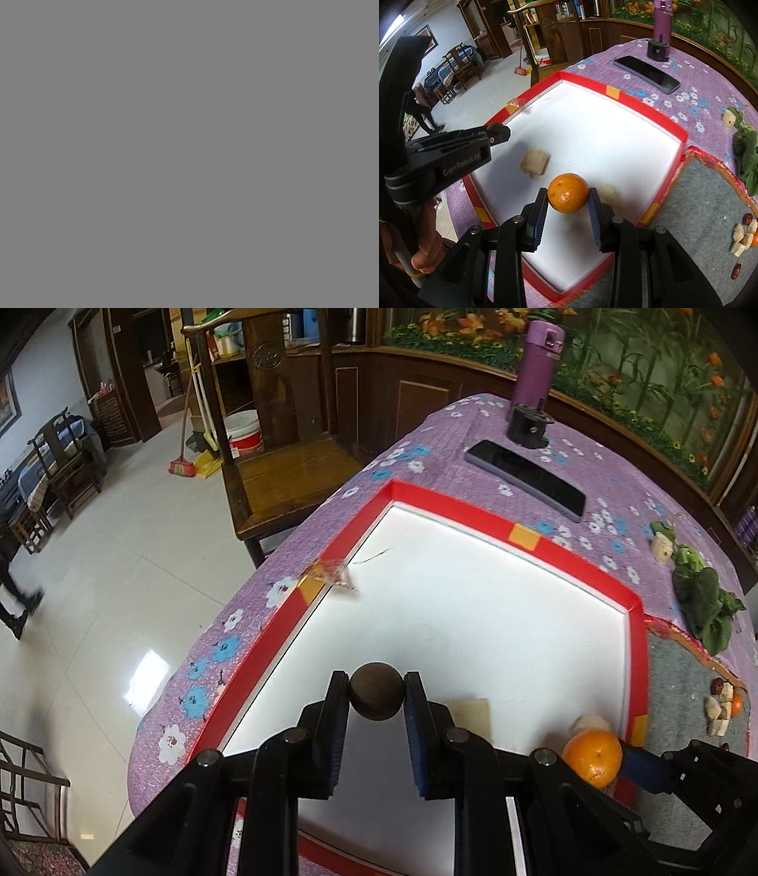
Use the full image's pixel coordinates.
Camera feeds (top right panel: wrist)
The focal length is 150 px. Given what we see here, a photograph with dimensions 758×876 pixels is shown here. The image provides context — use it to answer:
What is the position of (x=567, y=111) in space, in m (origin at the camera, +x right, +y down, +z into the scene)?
(0.001, -0.073, 0.230)

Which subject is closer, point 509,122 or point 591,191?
point 591,191

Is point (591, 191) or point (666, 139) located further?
point (666, 139)

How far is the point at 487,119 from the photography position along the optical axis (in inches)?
59.59

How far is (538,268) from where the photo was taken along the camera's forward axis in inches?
4.99

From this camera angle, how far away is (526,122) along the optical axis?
0.23 metres

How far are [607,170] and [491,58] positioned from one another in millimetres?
4282

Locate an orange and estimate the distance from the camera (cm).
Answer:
(567, 193), 10.3 cm

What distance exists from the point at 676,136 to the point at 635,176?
0.303ft

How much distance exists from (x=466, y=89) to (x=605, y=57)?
10.278 feet

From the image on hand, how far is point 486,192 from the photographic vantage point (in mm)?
183

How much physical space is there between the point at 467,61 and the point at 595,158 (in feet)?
10.57

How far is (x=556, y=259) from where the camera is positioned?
0.13 metres

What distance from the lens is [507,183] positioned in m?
0.18

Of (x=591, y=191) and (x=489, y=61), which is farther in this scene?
(x=489, y=61)

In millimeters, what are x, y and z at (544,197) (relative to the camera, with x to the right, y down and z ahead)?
(-17, 31, 106)

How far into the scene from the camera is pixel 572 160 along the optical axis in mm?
185

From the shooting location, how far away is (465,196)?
0.19 meters
